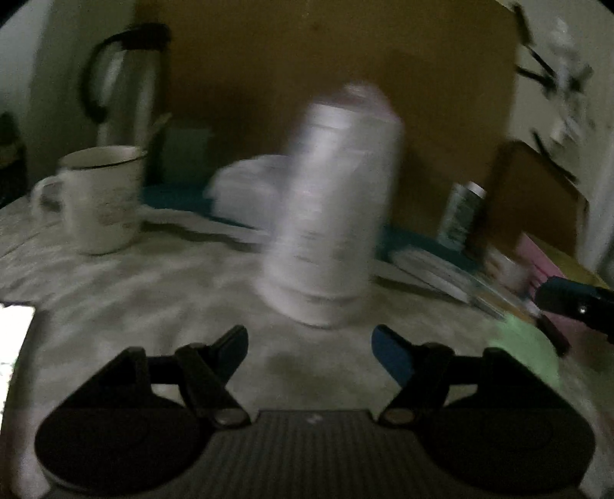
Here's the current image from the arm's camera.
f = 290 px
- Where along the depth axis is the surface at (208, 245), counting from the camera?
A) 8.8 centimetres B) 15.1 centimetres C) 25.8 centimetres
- C
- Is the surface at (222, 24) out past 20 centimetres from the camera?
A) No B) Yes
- B
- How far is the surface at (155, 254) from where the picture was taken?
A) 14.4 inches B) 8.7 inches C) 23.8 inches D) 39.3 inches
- B
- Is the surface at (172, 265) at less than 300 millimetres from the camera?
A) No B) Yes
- B
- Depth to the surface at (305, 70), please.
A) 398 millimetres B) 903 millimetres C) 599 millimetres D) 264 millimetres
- A
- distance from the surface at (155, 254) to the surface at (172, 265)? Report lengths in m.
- 0.024 metres
